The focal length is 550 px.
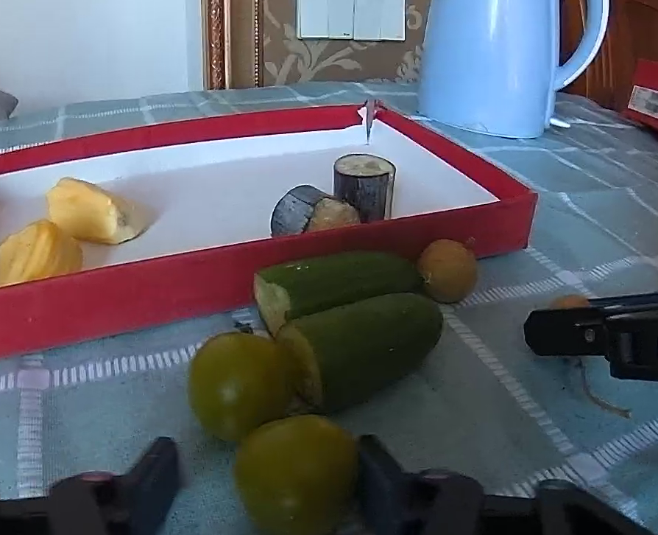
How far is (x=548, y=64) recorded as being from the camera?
539 millimetres

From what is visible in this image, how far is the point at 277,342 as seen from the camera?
17.6cm

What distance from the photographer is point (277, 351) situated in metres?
0.17

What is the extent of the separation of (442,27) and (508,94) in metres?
0.10

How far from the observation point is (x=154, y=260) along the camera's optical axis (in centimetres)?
20.2

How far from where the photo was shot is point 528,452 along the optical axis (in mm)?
177

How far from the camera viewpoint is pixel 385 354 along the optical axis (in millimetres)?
186

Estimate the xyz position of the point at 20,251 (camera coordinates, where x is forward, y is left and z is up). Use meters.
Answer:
(0.217, 0.136, 0.009)

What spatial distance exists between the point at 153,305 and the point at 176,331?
0.055 ft

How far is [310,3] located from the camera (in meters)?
0.71

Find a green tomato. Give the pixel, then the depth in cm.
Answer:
(296,478), 12.9 cm

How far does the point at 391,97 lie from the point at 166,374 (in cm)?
52.8

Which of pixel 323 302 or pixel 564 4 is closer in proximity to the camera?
pixel 323 302

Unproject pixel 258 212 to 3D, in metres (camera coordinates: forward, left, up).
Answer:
(0.320, 0.041, 0.032)

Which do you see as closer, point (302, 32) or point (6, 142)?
point (6, 142)

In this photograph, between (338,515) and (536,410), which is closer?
(338,515)

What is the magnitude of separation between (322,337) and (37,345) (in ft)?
0.38

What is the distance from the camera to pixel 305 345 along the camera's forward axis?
0.562 feet
